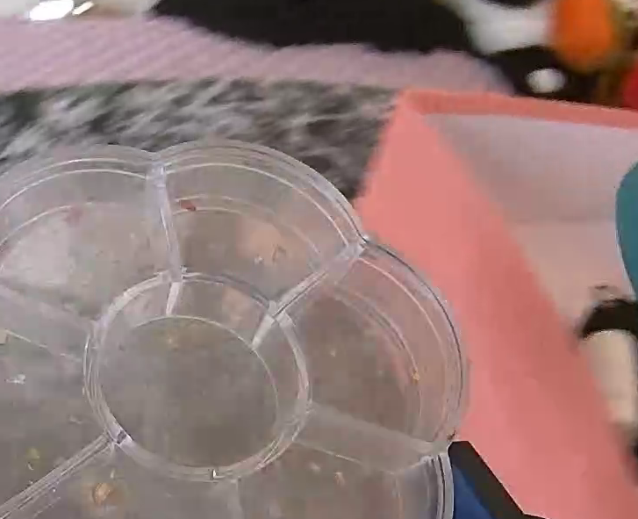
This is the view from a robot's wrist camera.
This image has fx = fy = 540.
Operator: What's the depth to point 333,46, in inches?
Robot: 28.2
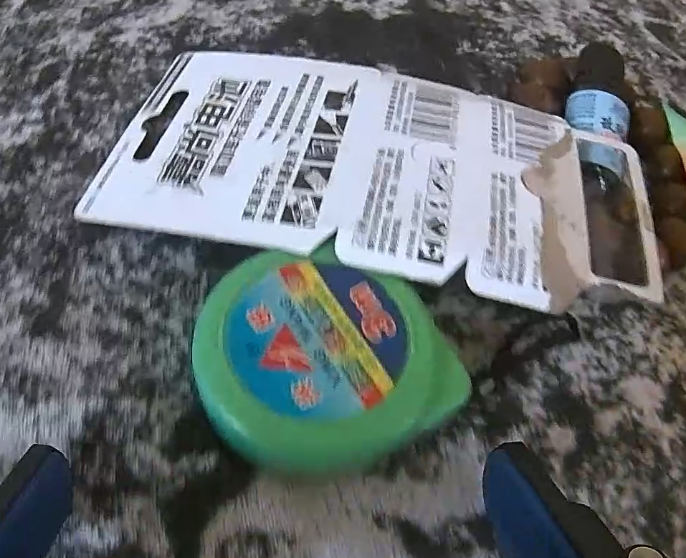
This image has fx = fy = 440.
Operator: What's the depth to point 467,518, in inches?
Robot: 4.5
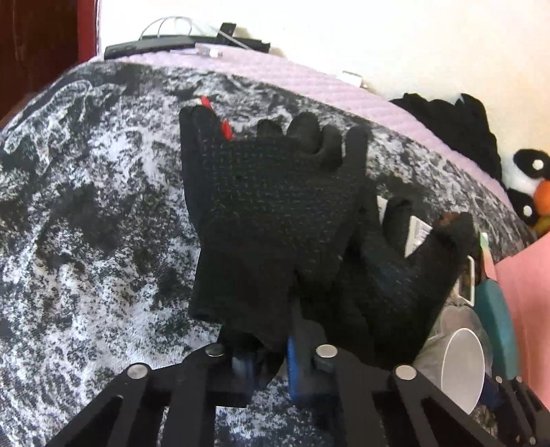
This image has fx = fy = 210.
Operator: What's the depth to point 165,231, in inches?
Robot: 6.1
